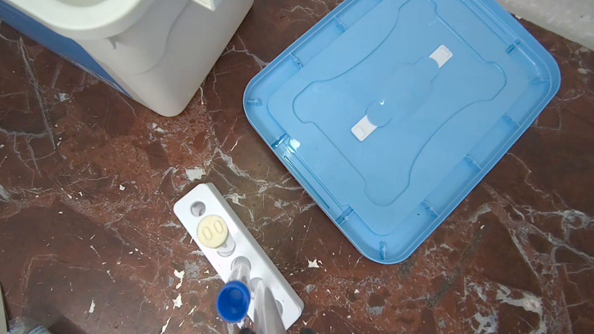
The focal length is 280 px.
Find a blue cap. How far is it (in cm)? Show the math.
Pixel: (234, 295)
Edge pixels: (219, 294), (247, 308)
Size in pixels = √((247 − 219)² + (308 − 294)²) = 31 px
Real size ≈ 1.5 cm
Distance from the camera = focal length × real size ÷ size in pixels = 280 × 1.5 ÷ 31 = 13.5 cm
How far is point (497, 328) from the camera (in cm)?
29.4
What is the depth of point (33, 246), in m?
0.29
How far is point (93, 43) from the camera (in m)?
0.19
